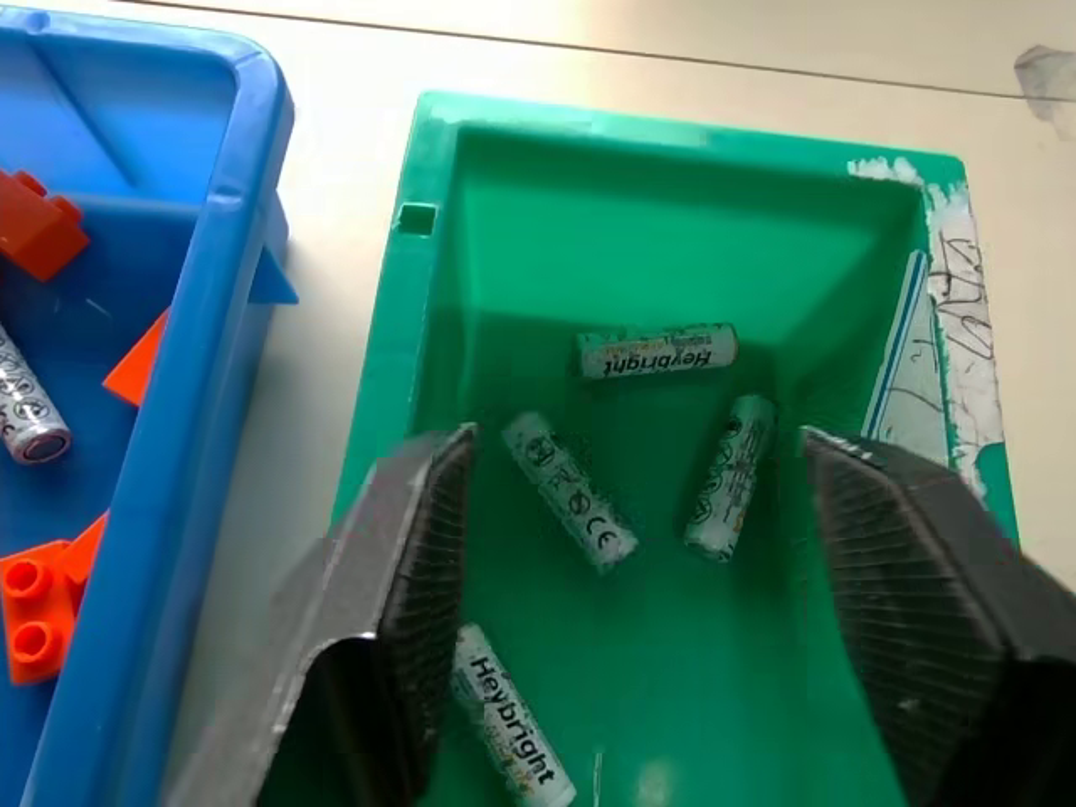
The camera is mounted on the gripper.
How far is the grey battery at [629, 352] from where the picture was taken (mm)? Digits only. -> 212
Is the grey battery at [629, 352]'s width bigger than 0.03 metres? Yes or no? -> no
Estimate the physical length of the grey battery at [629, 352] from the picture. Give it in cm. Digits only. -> 5.3
